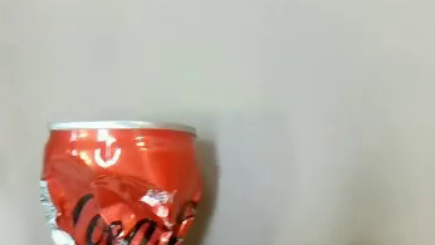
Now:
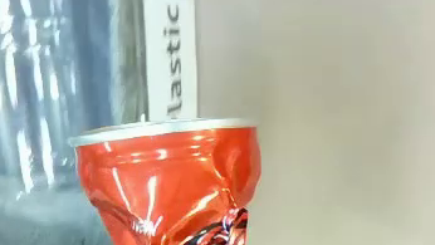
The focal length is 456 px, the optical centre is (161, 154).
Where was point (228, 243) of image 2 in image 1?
moved
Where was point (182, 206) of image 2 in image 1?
moved
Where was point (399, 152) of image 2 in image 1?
out of view
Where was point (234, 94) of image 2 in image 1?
out of view
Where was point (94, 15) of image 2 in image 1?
out of view
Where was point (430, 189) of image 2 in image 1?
out of view
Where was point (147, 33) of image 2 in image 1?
out of view
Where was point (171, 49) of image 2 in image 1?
out of view
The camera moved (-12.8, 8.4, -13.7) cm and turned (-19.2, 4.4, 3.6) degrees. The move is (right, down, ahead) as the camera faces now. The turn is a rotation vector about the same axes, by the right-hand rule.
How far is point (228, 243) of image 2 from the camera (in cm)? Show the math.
Same point in image 1: it moved, so can't triangulate
Depth by eye ≈ 10.2 cm
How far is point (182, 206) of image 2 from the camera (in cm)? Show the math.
Same point in image 1: it moved, so can't triangulate
Depth by eye ≈ 9.9 cm
